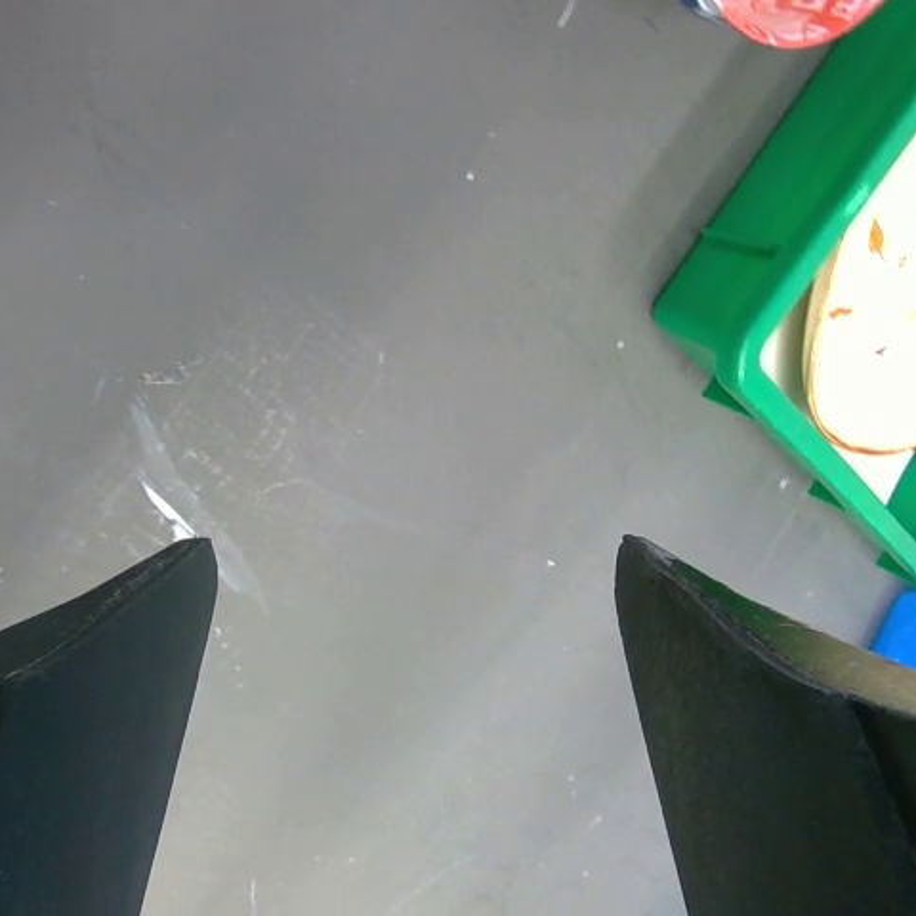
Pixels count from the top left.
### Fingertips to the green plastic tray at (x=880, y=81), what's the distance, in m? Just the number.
0.259

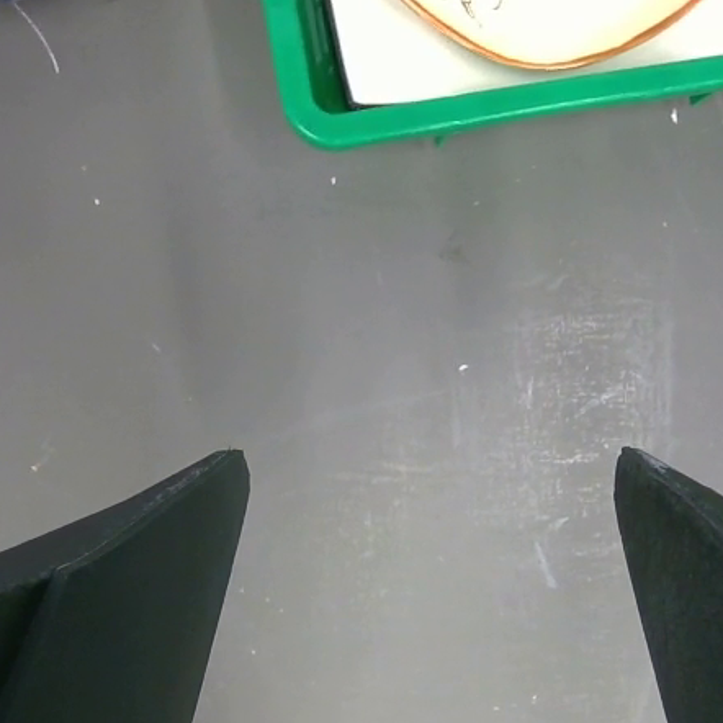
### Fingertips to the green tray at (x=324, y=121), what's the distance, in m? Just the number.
0.145

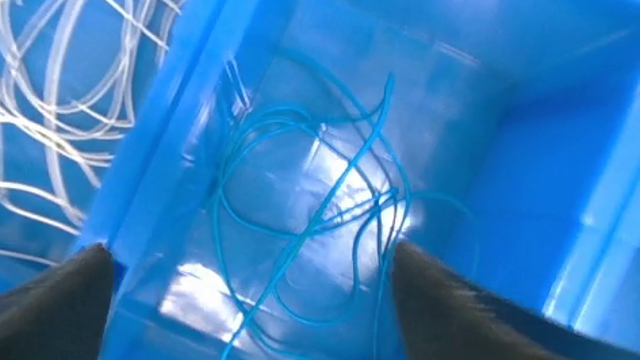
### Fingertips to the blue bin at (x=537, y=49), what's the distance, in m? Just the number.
0.178

